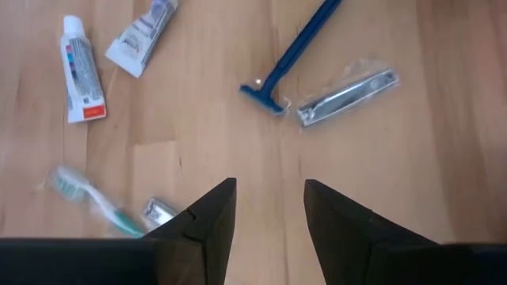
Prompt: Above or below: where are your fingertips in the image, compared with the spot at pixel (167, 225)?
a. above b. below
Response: a.

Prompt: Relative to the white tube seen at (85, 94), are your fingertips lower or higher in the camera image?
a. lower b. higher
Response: a.

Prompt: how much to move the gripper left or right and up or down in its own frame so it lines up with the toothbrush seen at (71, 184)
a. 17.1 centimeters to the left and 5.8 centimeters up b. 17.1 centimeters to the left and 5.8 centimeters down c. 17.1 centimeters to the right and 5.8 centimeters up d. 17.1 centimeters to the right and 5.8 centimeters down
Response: b.

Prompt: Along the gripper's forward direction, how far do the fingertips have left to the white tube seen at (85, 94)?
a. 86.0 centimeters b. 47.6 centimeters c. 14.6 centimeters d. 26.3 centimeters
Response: c.

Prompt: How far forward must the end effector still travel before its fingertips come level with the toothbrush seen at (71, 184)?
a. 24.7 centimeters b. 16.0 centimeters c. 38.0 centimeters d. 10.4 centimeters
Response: d.

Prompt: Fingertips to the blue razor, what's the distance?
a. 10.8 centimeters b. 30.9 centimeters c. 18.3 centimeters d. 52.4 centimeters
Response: a.

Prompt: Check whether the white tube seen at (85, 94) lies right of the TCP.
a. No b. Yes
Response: a.

